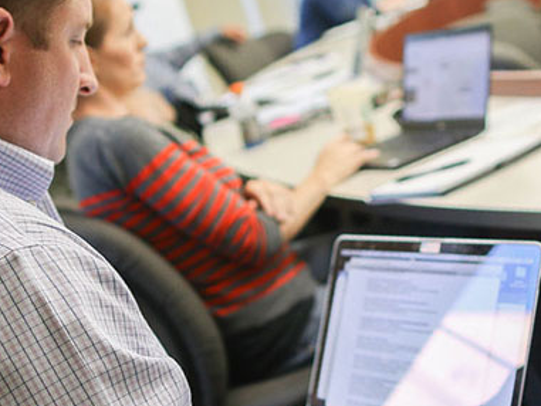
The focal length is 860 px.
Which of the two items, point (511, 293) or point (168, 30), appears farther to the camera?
point (168, 30)

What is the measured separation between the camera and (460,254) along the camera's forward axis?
3.83 feet

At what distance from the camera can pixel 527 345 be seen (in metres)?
1.07

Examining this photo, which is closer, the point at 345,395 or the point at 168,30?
the point at 345,395

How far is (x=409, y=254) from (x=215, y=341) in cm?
57

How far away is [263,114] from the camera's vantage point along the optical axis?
303 cm

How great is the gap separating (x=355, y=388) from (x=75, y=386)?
486mm

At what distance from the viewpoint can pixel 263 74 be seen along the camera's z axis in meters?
4.32

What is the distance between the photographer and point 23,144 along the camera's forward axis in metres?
1.04

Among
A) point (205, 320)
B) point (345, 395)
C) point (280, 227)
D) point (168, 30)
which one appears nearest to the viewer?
point (345, 395)

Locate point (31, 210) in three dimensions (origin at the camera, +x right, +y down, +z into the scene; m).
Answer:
(-0.26, 0.01, 0.96)

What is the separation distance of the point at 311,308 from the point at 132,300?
105 cm

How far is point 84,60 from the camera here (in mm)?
1100

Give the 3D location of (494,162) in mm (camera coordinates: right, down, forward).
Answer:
(444, -80, 1694)

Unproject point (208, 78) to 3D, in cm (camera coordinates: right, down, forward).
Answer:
(-55, -110, 767)

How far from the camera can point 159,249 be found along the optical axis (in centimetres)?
188

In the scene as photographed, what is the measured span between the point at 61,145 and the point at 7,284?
305 mm

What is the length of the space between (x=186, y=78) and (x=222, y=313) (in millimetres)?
2596

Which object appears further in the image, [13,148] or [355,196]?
[355,196]

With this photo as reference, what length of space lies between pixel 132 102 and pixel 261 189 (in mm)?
422

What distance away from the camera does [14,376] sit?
835 mm

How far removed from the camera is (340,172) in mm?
1999

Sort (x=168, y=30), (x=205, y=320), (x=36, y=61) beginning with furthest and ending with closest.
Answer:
(x=168, y=30), (x=205, y=320), (x=36, y=61)
